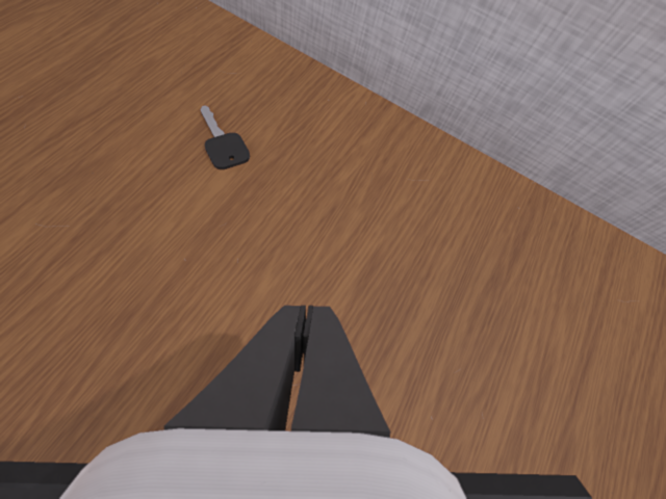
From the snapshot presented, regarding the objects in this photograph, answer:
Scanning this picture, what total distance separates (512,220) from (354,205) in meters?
0.121

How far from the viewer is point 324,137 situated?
290 mm

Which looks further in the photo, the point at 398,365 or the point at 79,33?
the point at 79,33

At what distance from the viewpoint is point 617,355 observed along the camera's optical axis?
251 mm

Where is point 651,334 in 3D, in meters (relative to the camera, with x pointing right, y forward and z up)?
(0.220, 0.262, -0.058)

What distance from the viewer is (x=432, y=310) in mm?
243

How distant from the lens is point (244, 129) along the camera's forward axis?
281 mm

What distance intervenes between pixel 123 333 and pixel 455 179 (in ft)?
0.811

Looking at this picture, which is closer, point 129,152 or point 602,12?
point 129,152

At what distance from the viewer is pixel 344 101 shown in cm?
31.0

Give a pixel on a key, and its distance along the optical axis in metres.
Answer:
(224, 145), 0.268 metres

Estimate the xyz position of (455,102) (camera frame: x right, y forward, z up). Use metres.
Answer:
(0.156, 0.486, 0.188)

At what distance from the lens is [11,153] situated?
0.243m

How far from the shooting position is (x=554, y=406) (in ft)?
0.751

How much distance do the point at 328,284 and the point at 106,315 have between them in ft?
0.416

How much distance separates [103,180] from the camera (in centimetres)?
24.6

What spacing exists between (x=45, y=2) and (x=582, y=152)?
552 mm

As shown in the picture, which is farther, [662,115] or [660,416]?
[662,115]
